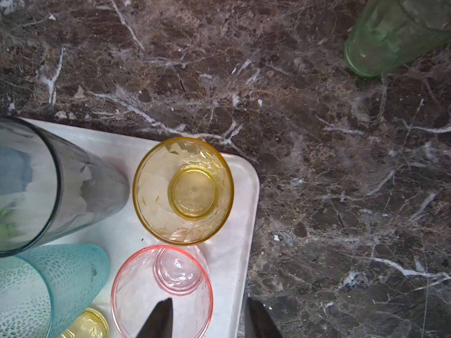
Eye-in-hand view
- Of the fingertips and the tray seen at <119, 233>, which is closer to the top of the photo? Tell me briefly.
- The tray seen at <119, 233> is closer to the top edge than the fingertips.
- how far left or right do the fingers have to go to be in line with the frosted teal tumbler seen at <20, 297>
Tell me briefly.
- 17.8 cm left.
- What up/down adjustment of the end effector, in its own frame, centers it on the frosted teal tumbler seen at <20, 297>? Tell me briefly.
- The gripper should go 9.5 cm down.
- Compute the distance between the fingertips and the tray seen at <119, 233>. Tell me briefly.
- The gap is 21.0 cm.
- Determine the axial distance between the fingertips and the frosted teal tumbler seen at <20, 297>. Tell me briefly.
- I'd say 7.9 cm.
